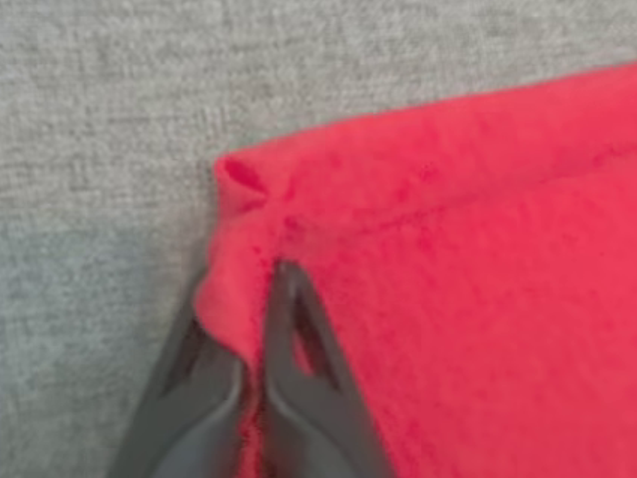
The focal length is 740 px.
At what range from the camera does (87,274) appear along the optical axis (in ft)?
0.27

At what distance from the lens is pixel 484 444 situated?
0.318 ft

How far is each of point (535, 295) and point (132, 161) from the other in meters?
0.06

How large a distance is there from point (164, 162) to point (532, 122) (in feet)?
0.16

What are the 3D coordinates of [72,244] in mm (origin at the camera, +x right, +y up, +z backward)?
(-28, -1, -82)

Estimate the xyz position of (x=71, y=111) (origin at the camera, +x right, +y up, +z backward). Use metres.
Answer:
(-0.029, 0.015, -0.083)

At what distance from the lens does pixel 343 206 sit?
9.4 cm

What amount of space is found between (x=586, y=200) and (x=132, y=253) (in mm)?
63

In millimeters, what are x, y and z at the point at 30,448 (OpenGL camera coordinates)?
(-32, -24, -78)

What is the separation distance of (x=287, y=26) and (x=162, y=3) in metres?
0.02

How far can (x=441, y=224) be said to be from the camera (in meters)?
0.10

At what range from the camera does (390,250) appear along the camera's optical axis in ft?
0.32

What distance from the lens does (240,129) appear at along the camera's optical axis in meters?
0.09

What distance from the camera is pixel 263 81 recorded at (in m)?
0.09

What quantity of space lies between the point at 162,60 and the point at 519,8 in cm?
4.8

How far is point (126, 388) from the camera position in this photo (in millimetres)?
83

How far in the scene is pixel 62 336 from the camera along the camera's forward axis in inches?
3.16
